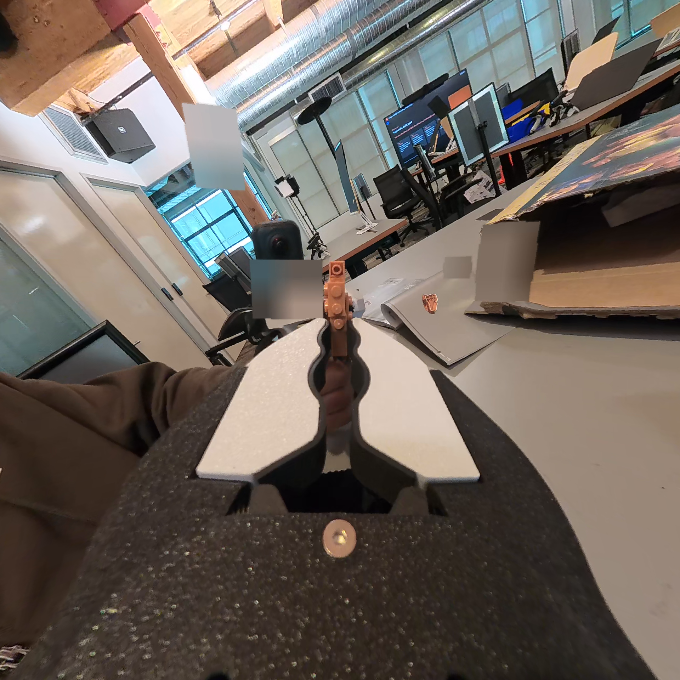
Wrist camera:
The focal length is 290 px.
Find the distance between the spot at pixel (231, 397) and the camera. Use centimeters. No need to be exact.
~8 centimeters.

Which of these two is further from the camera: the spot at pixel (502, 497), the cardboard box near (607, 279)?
The cardboard box near (607, 279).

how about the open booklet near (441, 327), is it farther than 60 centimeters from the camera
No.

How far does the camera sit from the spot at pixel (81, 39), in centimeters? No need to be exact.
~220 centimeters.

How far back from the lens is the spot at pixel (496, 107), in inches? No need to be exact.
~62 inches.

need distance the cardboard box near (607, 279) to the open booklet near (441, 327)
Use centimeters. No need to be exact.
~15 centimeters.

